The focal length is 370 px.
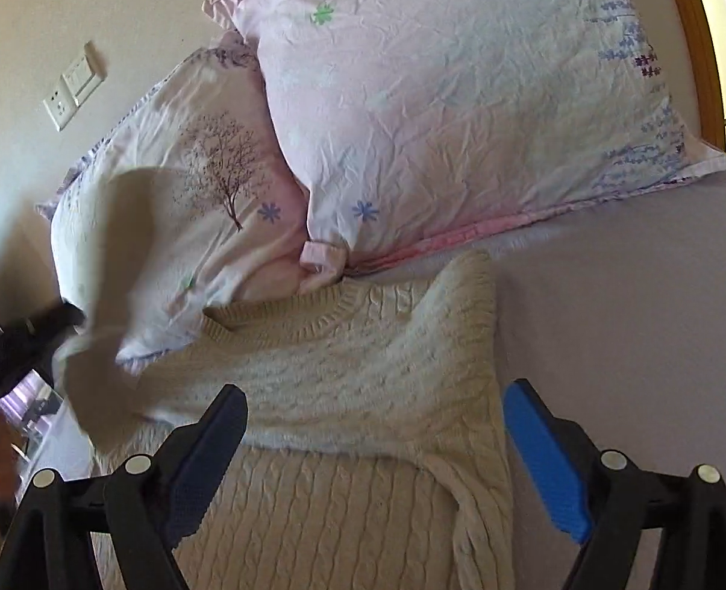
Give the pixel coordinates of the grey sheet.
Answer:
(679, 317)

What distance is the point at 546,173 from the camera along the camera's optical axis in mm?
290

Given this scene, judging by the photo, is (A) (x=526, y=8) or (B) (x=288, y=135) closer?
(A) (x=526, y=8)

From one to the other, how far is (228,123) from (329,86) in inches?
5.39

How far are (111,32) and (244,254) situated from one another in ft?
1.579

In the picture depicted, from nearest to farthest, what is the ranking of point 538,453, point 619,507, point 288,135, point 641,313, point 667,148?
1. point 619,507
2. point 538,453
3. point 641,313
4. point 667,148
5. point 288,135

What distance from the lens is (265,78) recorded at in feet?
1.151

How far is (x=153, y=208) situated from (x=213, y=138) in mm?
113

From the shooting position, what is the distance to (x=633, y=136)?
23.9 centimetres

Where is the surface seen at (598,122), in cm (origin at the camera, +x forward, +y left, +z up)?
(24.4, -20.0, 14.8)

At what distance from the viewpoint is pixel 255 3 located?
0.323 metres

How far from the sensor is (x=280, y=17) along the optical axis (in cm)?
30.4

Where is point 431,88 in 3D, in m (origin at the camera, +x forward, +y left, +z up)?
(0.275, -0.057, 0.175)

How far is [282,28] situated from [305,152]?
14.5cm

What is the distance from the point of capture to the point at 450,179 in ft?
1.029

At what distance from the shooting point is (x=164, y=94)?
0.362m

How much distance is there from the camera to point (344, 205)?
0.354 m

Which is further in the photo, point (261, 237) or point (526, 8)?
point (261, 237)
